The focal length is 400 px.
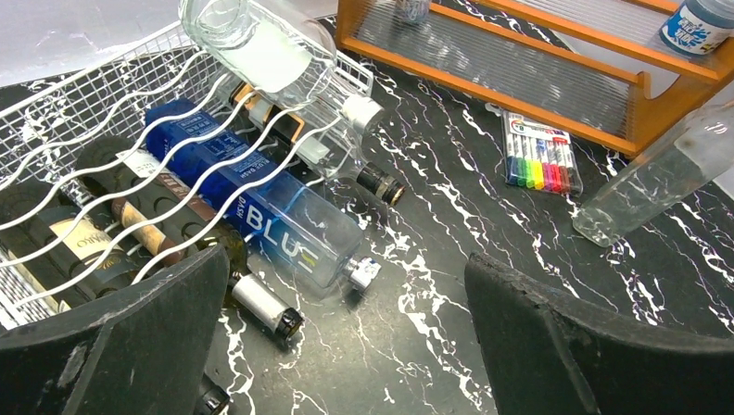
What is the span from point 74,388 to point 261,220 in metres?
0.355

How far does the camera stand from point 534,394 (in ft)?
0.311

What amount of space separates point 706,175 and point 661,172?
1.42 inches

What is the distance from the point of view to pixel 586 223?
1.745 ft

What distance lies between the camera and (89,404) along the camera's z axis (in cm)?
6.9

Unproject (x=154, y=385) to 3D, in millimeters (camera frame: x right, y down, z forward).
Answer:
(-51, 43, 93)

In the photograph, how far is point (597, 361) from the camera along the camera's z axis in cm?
7.1

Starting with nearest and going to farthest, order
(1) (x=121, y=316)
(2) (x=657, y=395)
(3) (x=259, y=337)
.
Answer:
(2) (x=657, y=395) < (1) (x=121, y=316) < (3) (x=259, y=337)

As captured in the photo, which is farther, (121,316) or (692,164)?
(692,164)

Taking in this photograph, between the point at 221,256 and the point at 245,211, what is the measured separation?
28.9 cm

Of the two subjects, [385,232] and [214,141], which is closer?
[214,141]

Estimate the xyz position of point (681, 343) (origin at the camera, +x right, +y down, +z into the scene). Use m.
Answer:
(0.050, 0.021, 0.065)

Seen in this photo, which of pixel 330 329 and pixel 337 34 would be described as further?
pixel 337 34

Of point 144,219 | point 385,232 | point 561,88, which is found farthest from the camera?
point 561,88

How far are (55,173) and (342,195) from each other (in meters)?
0.351

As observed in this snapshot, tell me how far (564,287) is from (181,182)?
461 mm

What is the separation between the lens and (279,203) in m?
0.410

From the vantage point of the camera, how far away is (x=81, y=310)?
0.280 feet

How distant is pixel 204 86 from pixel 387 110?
272 mm

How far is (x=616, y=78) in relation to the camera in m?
0.702

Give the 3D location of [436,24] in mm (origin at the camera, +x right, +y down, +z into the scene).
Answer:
(124, -327, 720)

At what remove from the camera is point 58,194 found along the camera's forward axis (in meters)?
0.392

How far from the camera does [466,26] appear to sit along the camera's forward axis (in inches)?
28.68
